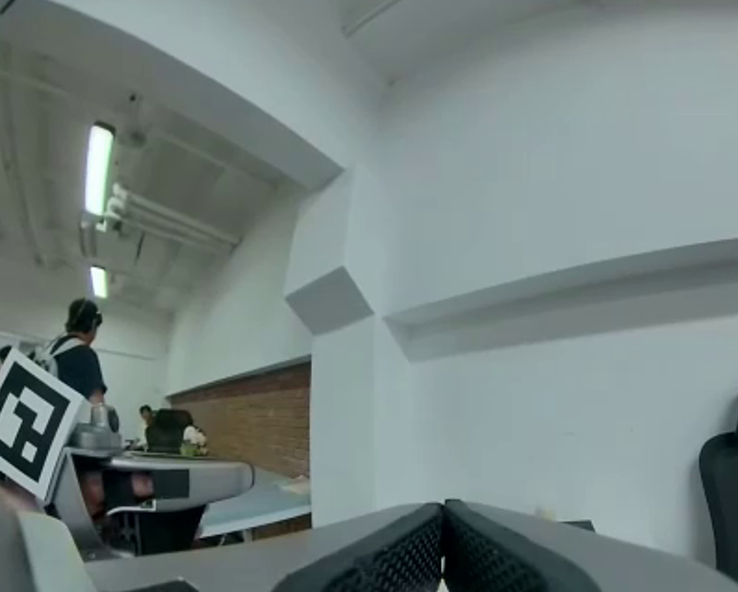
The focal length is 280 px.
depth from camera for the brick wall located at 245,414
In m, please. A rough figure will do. 2.31
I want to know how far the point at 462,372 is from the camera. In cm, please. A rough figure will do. 93
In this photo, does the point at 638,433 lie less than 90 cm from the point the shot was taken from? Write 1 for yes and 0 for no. 1
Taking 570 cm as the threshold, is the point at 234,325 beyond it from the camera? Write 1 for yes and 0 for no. 0
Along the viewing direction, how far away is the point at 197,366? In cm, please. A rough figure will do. 336
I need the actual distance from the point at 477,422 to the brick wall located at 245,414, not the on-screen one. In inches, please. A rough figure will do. 85
